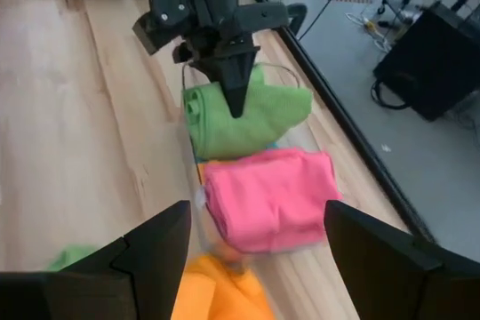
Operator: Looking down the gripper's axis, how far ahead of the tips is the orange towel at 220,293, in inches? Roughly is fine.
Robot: 5 in
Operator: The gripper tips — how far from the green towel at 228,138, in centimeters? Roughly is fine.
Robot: 22 cm
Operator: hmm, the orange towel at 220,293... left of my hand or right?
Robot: left
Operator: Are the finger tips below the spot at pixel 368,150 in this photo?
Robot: yes
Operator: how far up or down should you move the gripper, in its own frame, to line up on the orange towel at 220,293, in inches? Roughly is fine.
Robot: 7 in down
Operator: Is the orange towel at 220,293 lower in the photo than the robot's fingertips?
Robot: yes
